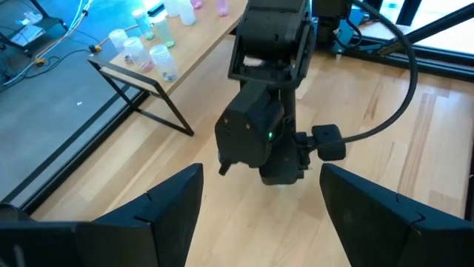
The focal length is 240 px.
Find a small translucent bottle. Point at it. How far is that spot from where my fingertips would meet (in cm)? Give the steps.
Where the fingertips would meet: at (261, 177), depth ≈ 11.0 cm
Small translucent bottle: at (161, 58), depth ≈ 41.5 cm
Forward = object depth − fingertip depth = 41.5 − 11.0 = 30.5 cm
Right of the fingertips ≈ -14.5 cm
Down from the fingertips ≈ -15.4 cm
Distance = √(forward² + right² + down²) = √(30.5² + (-14.5)² + (-15.4)²) = 37.1 cm
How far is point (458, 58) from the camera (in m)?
0.544
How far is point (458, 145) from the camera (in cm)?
44.8
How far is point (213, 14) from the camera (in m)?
0.575
